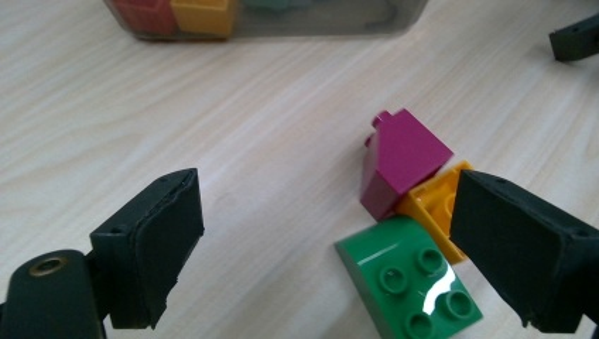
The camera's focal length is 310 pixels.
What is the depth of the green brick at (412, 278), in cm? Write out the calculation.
True size ≈ 3.4 cm
Edges: (364, 304), (446, 262)
Size in pixels = √((446 - 364)² + (304 - 262)²) = 92 px
Depth = focal length · true size / size in pixels = 310 · 3.4 / 92 = 11.5 cm
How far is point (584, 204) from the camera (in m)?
0.149
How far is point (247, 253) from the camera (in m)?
0.134
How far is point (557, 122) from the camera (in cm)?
17.3
